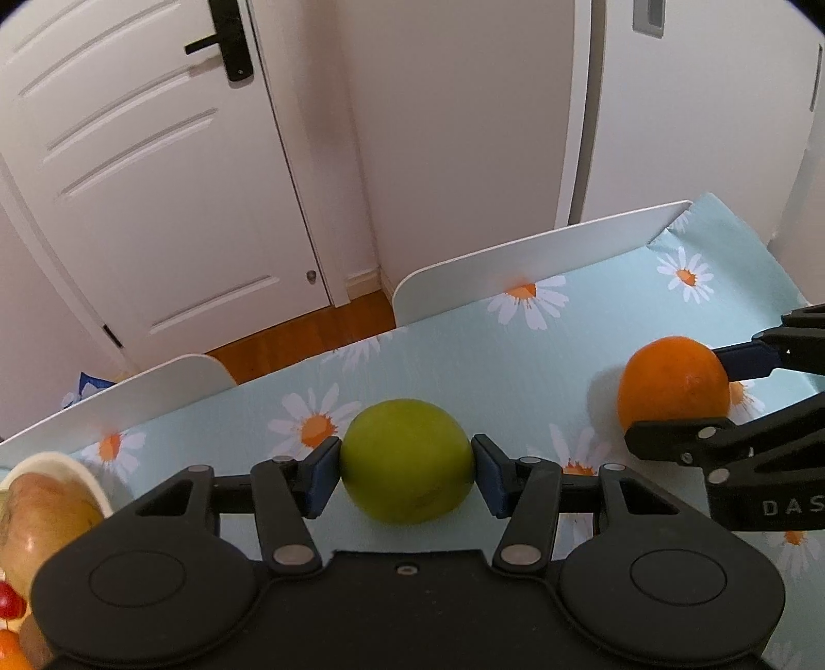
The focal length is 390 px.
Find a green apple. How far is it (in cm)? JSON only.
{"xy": [407, 458], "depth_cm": 12.1}
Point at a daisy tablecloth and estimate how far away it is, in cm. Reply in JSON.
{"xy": [515, 371], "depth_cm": 20.5}
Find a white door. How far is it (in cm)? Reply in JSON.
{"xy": [154, 180], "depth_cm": 76.3}
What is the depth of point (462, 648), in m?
0.041
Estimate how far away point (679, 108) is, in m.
0.252
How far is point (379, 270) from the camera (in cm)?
130.5
